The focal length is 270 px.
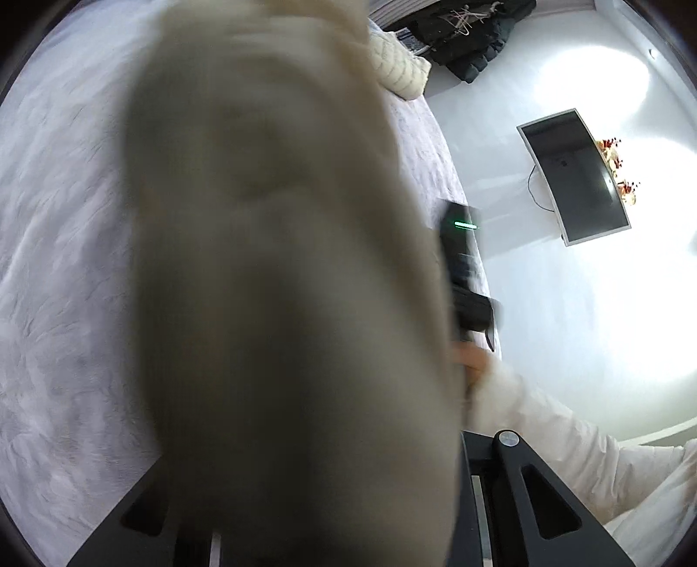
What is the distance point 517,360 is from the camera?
132.5cm

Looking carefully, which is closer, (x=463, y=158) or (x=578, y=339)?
(x=578, y=339)

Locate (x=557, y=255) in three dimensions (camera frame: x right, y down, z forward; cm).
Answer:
(112.6, -22.7, 111.8)

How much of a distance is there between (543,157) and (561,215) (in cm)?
32.4

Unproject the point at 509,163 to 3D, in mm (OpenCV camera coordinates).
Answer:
(913, -766, 1193)

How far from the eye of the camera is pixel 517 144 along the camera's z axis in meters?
1.125

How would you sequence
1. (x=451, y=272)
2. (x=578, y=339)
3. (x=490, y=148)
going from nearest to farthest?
(x=451, y=272), (x=578, y=339), (x=490, y=148)

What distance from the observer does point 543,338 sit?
4.023 feet

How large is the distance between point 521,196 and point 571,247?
402mm

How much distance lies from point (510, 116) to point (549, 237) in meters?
0.754

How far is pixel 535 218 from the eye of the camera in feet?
3.818

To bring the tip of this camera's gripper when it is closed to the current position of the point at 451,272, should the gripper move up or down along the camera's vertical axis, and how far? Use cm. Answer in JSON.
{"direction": "up", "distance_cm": 5.8}

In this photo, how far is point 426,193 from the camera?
1.996ft

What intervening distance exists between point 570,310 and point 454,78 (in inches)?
64.50

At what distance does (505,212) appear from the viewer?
4.171ft

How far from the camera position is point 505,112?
110.9 cm

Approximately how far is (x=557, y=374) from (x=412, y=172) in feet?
4.689

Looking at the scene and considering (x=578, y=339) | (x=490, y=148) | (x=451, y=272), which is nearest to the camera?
(x=451, y=272)

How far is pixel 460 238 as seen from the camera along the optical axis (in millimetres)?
238

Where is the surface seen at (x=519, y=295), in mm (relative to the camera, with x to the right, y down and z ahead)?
(955, -16, 1293)

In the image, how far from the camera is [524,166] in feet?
3.719

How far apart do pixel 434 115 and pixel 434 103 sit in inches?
4.01

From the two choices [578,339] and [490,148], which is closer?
[578,339]

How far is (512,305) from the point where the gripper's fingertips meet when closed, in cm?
151.3

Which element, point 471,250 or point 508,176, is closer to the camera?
point 471,250

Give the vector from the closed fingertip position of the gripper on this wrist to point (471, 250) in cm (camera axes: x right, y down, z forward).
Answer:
(11.7, -8.0, 10.5)
